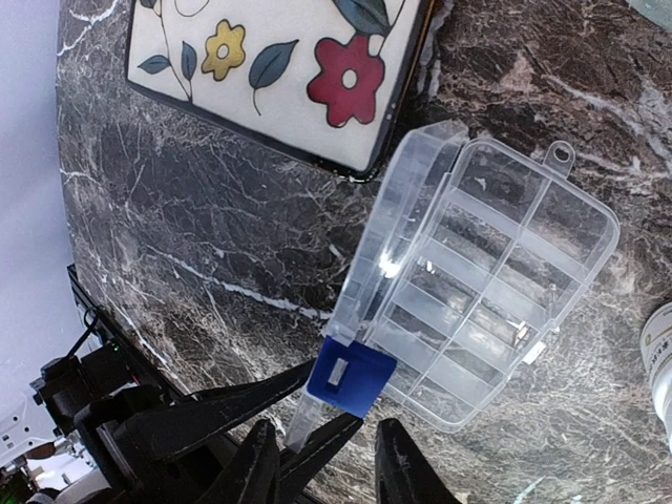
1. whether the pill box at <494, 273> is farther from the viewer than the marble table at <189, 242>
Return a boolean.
false
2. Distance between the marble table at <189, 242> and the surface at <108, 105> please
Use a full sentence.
The distance of the marble table at <189, 242> from the surface at <108, 105> is about 0.163 meters.
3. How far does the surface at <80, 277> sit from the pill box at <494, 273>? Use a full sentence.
The pill box at <494, 273> and the surface at <80, 277> sit about 0.573 meters from each other.
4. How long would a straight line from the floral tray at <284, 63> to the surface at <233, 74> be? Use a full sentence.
The distance from the floral tray at <284, 63> to the surface at <233, 74> is 0.032 meters.
